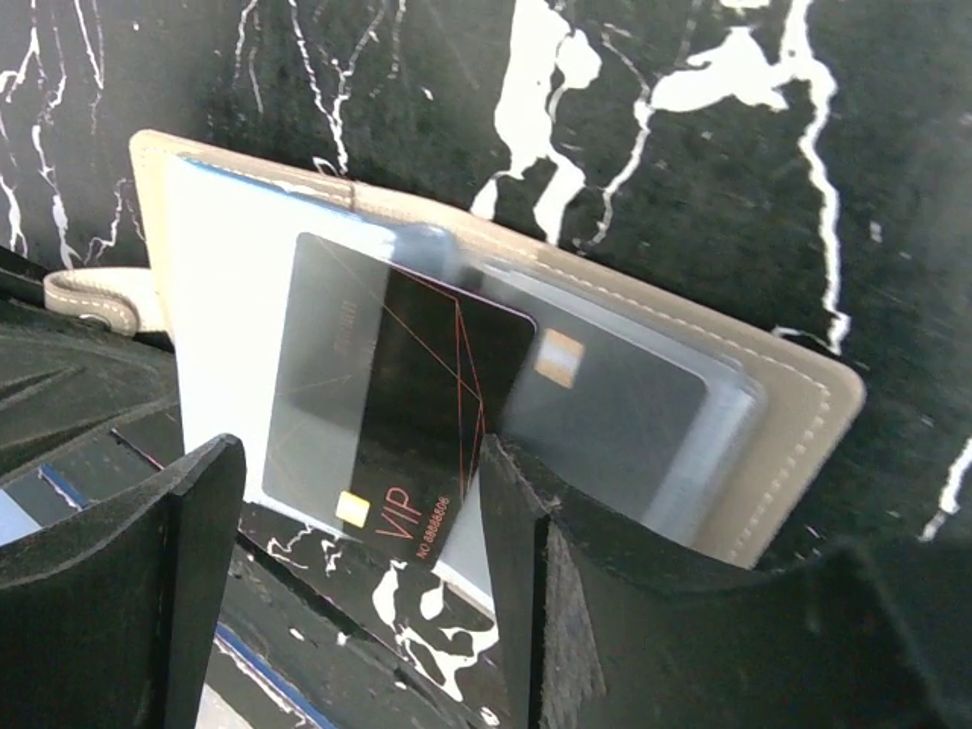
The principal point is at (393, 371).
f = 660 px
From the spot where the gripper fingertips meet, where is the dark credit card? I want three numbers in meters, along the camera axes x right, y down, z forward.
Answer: (0.010, -0.022, -0.004)
